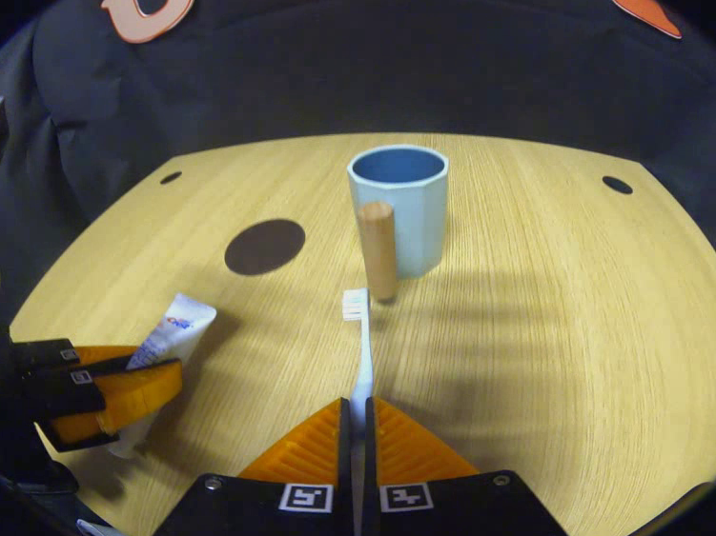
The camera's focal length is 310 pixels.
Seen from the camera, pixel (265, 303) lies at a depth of 27.1 cm.
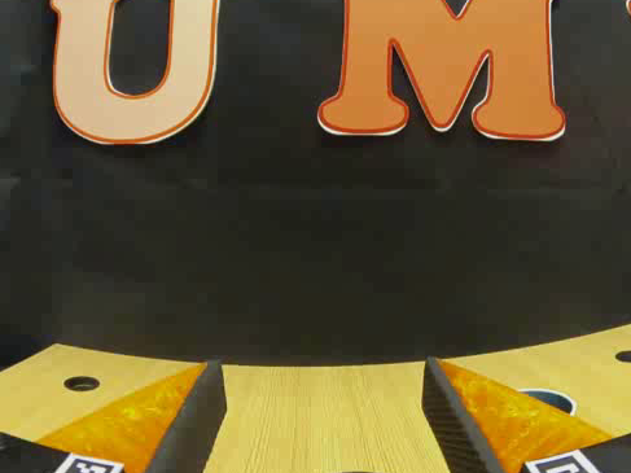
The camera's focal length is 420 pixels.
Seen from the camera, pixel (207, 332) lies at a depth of 57.0 cm.
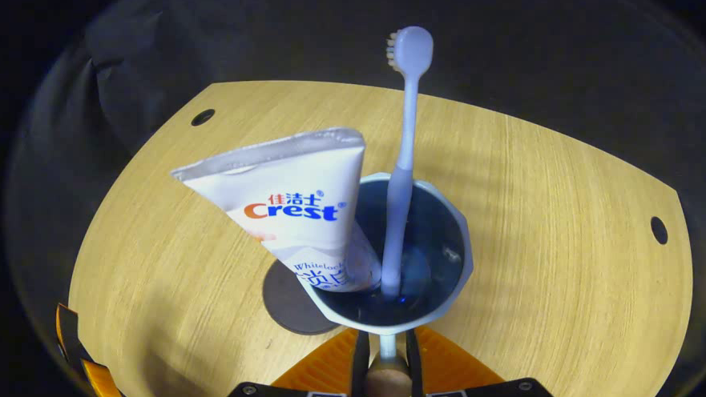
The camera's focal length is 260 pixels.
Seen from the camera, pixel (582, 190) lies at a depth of 21.9 cm.
